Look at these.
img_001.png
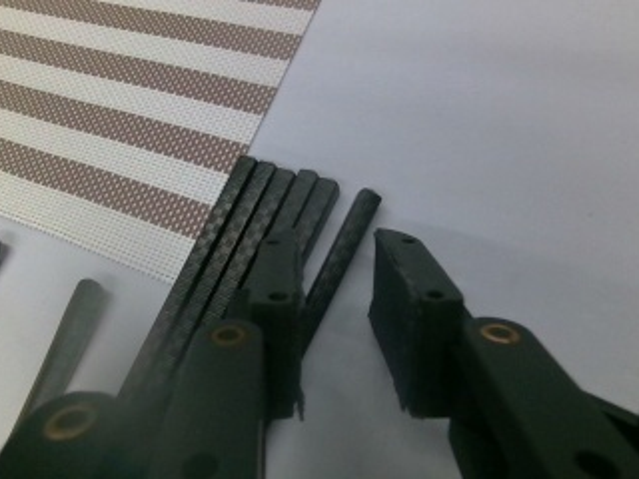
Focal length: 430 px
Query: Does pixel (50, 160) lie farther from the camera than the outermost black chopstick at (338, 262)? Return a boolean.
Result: True
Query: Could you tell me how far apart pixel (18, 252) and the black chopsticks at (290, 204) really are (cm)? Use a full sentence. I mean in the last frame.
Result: Pixel (18, 252) and the black chopsticks at (290, 204) are 9.0 centimeters apart.
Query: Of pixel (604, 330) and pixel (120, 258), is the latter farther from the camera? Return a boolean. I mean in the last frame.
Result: True
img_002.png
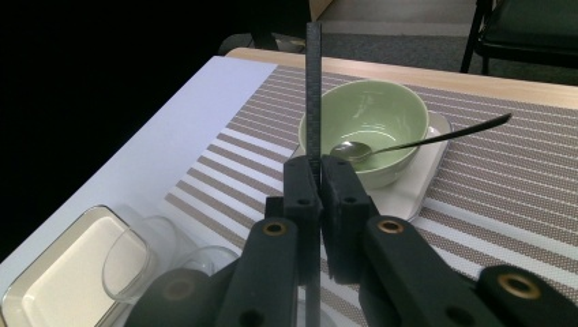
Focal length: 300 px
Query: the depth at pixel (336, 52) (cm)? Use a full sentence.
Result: The range from the camera to pixel (336, 52) is 158.5 centimeters.
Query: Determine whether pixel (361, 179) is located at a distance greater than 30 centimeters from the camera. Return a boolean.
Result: False
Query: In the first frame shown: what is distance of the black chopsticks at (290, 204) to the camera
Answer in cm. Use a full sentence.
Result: The z-distance from the camera to the black chopsticks at (290, 204) is 12.1 centimeters.
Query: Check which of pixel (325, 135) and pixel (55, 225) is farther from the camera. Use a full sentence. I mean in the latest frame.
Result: Of pixel (325, 135) and pixel (55, 225), the one farther from the camera is pixel (55, 225).
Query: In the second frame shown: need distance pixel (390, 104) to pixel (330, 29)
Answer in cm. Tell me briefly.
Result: Straight-line distance, pixel (390, 104) to pixel (330, 29): 161.3 centimeters.
